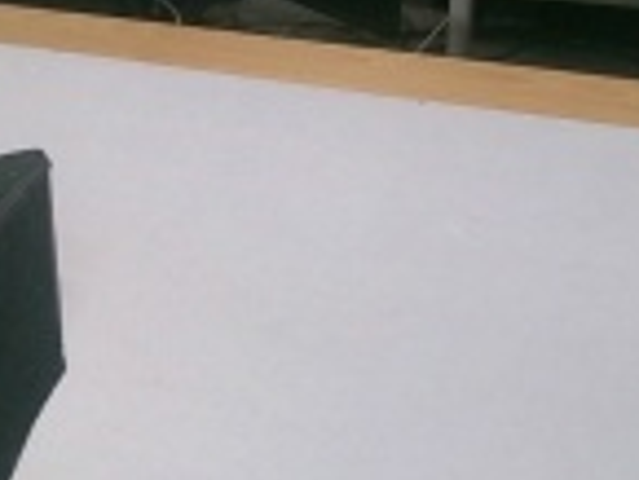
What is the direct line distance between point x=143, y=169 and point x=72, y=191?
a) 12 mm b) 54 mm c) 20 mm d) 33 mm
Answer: d
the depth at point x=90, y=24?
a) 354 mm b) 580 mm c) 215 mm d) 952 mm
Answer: b
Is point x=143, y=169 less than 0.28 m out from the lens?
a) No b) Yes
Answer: a
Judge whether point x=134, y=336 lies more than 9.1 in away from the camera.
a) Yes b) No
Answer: a
